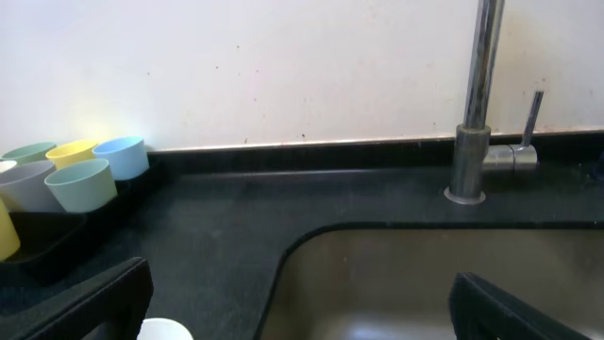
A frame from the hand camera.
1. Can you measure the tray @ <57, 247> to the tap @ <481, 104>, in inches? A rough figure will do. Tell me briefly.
Roughly 20 in.
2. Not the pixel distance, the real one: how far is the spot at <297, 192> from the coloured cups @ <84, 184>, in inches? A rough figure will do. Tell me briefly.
Close to 11 in.
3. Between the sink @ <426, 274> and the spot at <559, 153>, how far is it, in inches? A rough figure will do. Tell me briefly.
I get 12 in.
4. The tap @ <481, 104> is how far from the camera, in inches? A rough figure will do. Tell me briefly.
Around 14 in.
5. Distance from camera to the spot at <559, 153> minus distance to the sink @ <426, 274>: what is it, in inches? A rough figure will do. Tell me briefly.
4 in, approximately.
